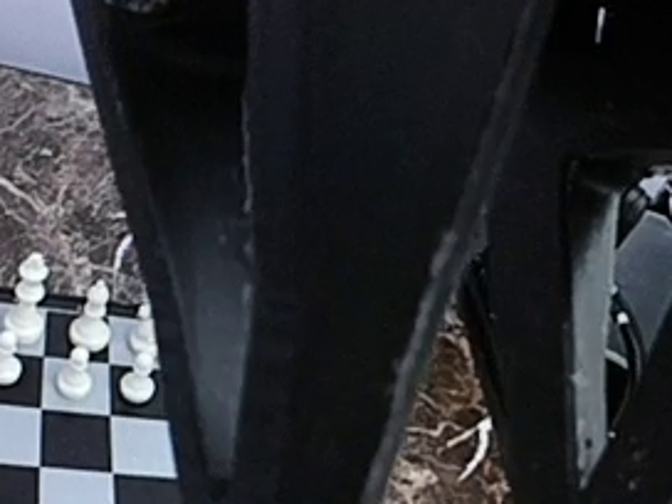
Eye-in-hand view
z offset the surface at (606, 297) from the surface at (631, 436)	2.2 cm.
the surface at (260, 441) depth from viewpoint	6.4 cm.
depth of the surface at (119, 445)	35.4 cm.
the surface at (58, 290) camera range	43.8 cm.
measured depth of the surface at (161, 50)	9.1 cm.
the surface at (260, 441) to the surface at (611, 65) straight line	7.5 cm.
